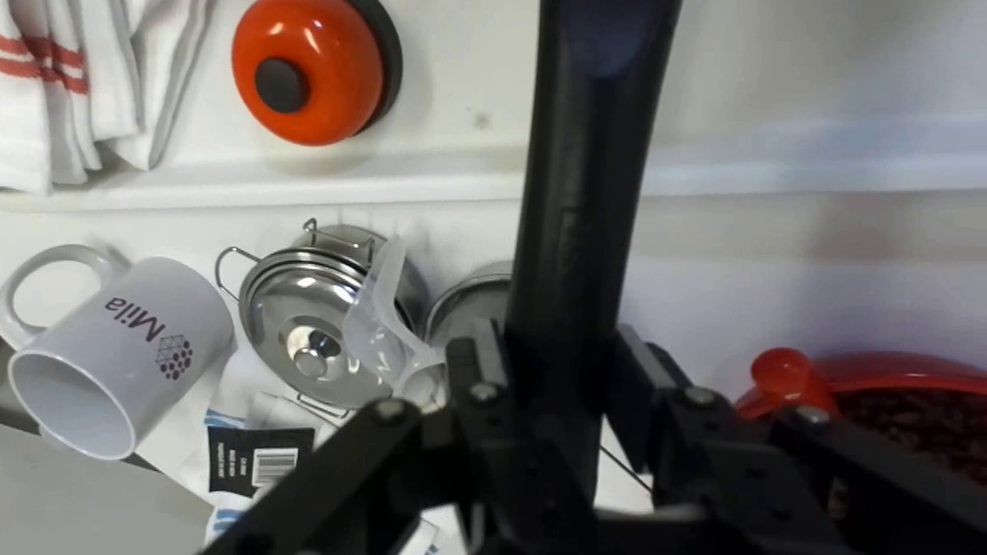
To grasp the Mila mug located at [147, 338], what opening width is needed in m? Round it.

0.12 m.

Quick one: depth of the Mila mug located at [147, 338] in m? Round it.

0.34 m.

